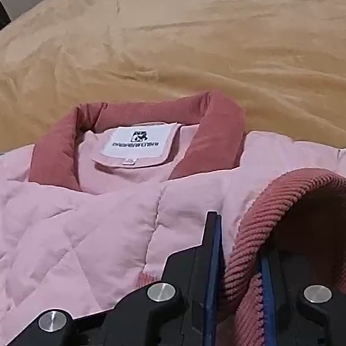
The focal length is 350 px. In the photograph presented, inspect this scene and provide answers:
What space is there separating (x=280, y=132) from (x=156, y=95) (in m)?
0.192

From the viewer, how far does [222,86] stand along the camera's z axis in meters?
0.433

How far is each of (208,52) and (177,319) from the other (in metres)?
0.506

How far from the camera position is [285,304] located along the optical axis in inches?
2.91

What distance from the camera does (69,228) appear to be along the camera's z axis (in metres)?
0.224

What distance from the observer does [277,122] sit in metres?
0.361

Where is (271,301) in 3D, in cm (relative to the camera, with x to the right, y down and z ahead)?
(2.1, 3.0, 7.6)

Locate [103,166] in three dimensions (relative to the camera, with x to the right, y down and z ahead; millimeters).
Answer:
(-73, -6, 361)

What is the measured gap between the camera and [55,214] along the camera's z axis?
24.8cm

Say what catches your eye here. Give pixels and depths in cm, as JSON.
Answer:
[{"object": "mustard bedspread", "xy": [327, 35], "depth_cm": 48.0}]

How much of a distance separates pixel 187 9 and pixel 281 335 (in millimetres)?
768

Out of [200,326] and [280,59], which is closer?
[200,326]

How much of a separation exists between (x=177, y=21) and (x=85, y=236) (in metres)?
0.585

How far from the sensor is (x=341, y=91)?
37.1 centimetres

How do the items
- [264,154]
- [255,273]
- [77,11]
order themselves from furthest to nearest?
[77,11]
[264,154]
[255,273]

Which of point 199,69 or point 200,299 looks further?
point 199,69

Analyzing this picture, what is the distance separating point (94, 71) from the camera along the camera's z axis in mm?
590

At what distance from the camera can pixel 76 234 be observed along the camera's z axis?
0.217 m
